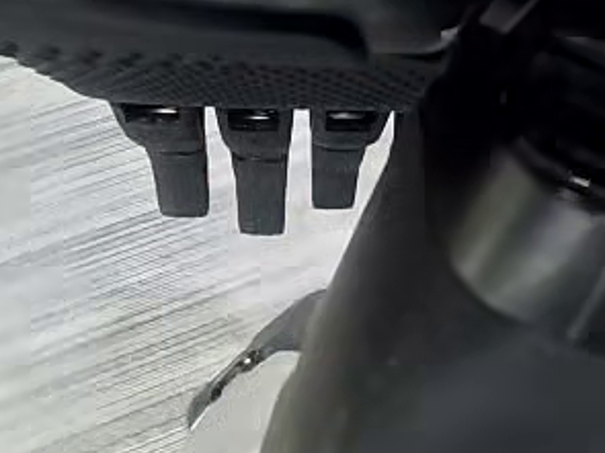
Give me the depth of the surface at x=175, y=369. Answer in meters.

0.630 m

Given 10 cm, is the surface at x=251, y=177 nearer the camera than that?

no

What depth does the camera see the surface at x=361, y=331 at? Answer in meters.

0.073 m

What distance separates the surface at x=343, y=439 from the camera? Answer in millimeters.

75 mm

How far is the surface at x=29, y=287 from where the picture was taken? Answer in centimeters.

64.8 cm

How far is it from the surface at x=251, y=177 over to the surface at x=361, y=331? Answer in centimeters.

9.7 cm

